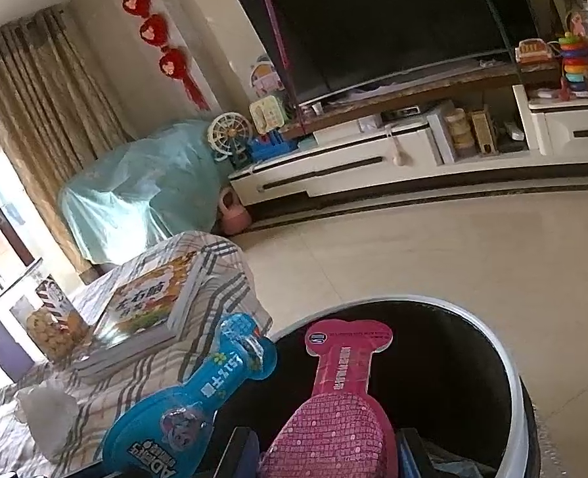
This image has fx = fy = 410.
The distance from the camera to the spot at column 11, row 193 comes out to 2.35 m.
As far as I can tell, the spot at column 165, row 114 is 2.65 m from the camera.
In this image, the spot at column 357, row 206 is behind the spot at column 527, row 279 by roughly 0.89 m.
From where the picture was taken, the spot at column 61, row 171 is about 2.44 m away.
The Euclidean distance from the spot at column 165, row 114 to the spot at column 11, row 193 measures 1.21 m.
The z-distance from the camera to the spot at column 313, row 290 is 1.41 m.
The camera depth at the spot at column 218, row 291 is 0.49 m.
